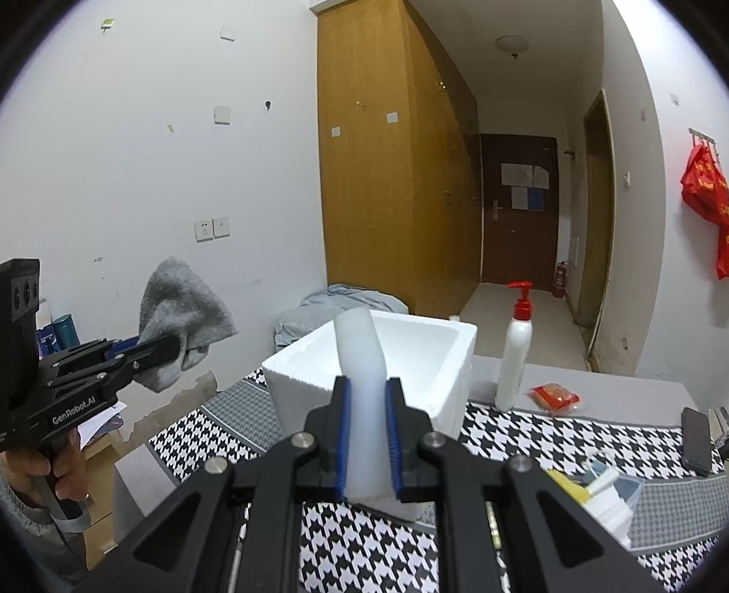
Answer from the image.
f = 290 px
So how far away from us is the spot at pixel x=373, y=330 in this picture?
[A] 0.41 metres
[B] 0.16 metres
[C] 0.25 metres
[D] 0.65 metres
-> B
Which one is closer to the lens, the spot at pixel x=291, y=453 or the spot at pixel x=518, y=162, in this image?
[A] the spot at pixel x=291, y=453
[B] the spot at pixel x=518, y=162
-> A
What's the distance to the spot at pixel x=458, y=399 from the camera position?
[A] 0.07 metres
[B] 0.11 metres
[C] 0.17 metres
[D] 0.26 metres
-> D
